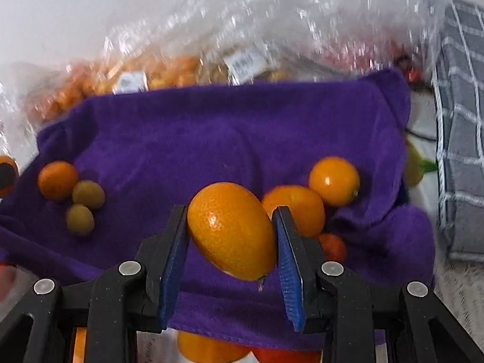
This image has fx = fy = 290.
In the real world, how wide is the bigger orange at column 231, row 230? Roughly 0.028 meters.
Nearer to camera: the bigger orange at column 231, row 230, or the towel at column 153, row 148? The bigger orange.
